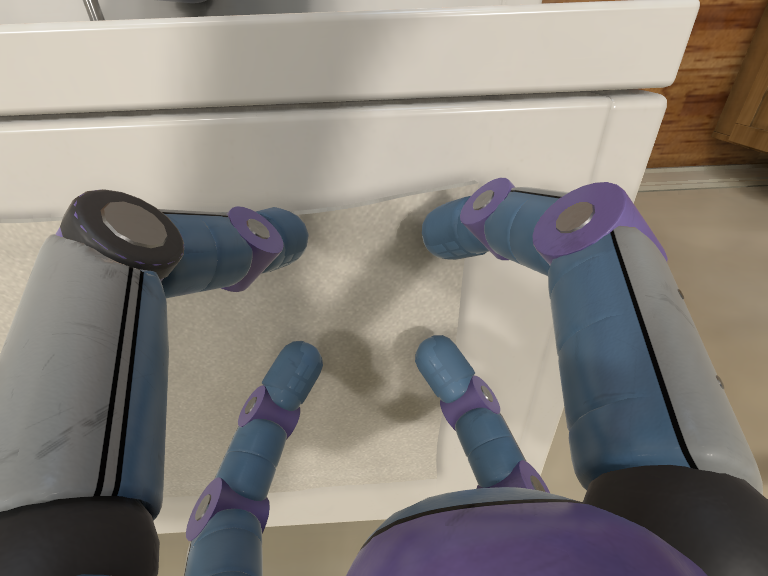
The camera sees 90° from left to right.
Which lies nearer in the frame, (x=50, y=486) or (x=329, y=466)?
(x=50, y=486)

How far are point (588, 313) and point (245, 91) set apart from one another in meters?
0.143

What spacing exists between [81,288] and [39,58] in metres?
0.132

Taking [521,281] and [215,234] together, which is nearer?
[215,234]

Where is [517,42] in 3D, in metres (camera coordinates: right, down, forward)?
(0.049, -0.091, 0.143)

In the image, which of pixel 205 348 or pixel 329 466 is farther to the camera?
pixel 329 466

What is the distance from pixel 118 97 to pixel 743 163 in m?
1.818

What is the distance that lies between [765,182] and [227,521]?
1713mm

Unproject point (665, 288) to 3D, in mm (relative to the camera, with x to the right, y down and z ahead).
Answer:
(49, 0, 67)

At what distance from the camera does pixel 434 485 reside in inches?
11.96

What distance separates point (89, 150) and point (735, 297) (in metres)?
0.990

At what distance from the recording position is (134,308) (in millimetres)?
68

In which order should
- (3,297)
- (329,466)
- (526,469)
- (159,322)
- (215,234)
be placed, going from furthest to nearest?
(329,466)
(3,297)
(526,469)
(215,234)
(159,322)

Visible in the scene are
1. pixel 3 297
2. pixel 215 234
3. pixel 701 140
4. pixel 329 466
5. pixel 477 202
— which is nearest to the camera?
pixel 215 234

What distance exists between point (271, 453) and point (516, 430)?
18.0cm

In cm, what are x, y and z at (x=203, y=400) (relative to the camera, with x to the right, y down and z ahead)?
(-10.9, 6.8, 23.3)

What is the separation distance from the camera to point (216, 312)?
19.7 centimetres

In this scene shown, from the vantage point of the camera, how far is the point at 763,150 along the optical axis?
108.4 centimetres

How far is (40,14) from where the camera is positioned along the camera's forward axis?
1.132 feet

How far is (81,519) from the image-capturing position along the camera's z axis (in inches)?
1.80

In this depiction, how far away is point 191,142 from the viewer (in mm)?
155

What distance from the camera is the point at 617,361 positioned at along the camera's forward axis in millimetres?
60

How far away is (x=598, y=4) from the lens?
0.138 metres
